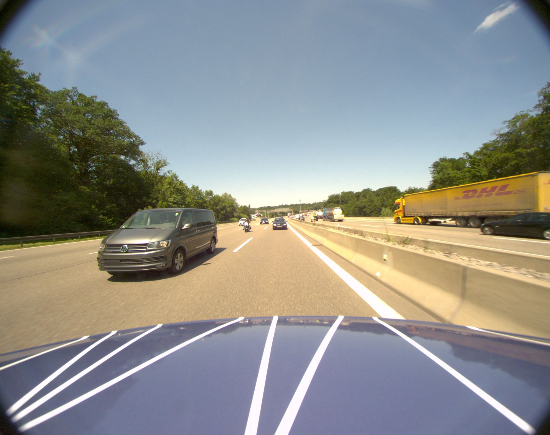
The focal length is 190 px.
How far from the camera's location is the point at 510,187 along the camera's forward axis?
1424 cm

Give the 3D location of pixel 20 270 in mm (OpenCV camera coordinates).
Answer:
(-9313, 1856, 7039)

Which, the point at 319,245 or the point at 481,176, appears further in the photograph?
the point at 481,176

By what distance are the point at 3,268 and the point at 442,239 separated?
21147 mm

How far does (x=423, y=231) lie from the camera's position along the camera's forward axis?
658 inches

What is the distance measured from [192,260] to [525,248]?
13.5 m

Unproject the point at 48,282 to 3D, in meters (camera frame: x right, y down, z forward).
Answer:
(-6.40, 1.76, 5.44)

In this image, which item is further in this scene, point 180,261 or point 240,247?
point 240,247

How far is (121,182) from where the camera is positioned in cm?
3902

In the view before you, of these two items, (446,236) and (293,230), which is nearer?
(446,236)

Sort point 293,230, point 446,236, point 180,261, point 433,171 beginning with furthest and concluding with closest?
point 433,171 > point 293,230 > point 446,236 > point 180,261

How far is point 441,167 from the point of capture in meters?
57.5

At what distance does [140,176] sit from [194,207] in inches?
637

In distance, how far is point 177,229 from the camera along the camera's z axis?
576 cm

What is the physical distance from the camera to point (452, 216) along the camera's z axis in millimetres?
19127

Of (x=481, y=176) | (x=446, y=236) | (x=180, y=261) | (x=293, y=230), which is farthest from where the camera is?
(x=481, y=176)

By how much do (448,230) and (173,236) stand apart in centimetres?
2148

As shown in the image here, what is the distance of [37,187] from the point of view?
87.3 feet

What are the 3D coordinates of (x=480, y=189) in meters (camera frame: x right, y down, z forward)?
(17.39, -2.59, 16.44)

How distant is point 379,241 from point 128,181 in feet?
154

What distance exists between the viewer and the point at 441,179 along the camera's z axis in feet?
186

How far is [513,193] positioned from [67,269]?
26.2 meters

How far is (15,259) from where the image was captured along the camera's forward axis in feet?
31.1
